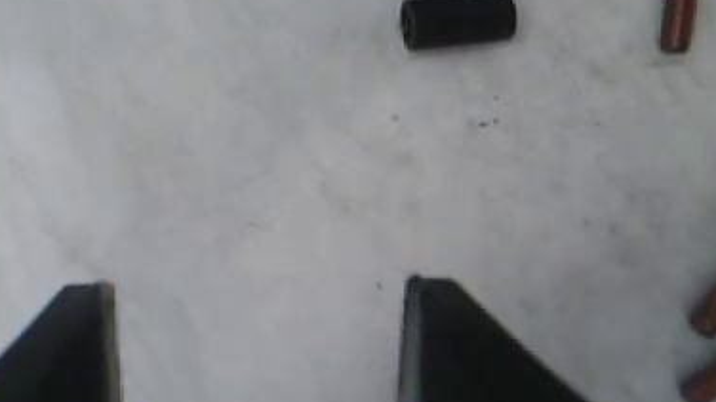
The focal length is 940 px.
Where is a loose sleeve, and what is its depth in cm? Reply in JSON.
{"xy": [457, 18], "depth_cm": 30.1}
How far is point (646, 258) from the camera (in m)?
0.30
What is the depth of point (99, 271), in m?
0.30
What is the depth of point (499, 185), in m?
0.31
